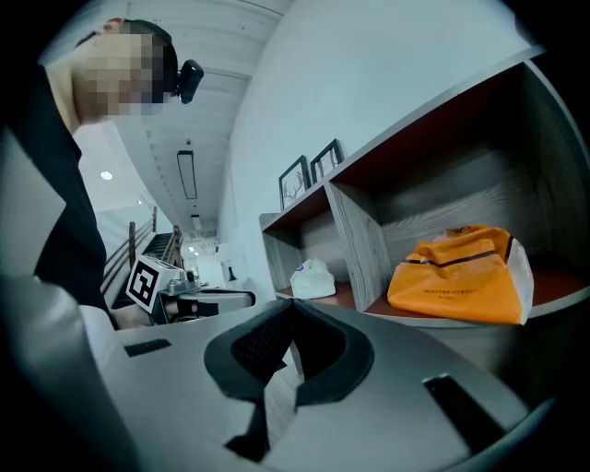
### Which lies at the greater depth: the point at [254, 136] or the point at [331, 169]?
the point at [254, 136]

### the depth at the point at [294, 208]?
11.7 in

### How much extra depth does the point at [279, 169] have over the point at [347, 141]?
10.9 in

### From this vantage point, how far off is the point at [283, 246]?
19.0 in

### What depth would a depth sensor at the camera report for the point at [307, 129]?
15.7 in

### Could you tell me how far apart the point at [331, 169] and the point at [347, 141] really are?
3.1 in

